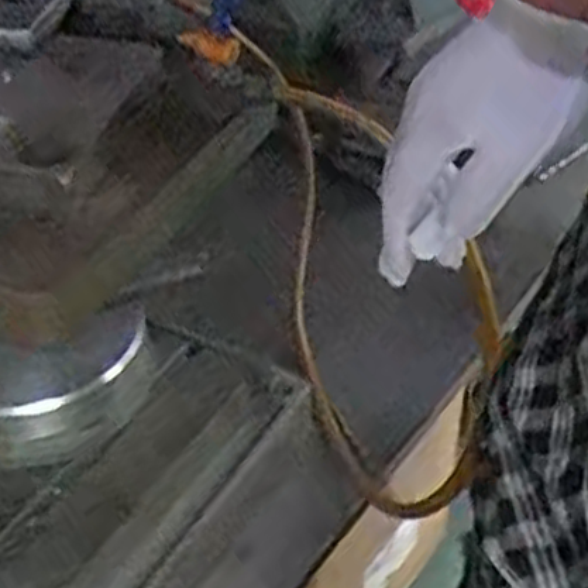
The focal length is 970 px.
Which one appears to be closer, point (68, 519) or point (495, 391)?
point (495, 391)

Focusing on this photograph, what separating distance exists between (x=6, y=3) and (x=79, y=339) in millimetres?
225

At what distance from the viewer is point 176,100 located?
584mm

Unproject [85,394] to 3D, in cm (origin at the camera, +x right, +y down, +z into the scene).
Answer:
(-14.3, 6.9, 66.9)

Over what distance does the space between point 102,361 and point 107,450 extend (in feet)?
0.204

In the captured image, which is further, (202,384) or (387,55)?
(387,55)

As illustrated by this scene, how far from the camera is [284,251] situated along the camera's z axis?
851 mm

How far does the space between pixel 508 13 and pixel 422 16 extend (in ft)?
2.272

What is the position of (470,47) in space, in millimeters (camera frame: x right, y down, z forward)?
(82, -115, 446)

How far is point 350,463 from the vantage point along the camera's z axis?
2.516 ft

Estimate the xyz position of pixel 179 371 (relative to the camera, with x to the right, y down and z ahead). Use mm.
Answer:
(-88, 60, 750)

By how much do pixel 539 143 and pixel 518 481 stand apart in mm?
148

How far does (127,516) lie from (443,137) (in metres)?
0.361

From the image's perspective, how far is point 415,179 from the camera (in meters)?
0.449

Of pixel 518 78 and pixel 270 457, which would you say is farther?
pixel 270 457

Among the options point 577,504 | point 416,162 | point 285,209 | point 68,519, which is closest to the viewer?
point 577,504

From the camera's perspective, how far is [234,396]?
29.45 inches

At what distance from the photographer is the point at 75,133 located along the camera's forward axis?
51.0cm

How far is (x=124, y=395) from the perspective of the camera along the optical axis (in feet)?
2.284

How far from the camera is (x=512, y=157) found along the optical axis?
43.0 cm

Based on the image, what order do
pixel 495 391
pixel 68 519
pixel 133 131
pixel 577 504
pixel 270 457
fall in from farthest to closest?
pixel 270 457 > pixel 68 519 > pixel 133 131 > pixel 495 391 > pixel 577 504

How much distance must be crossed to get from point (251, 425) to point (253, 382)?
41 mm

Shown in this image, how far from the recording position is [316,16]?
112.1 cm
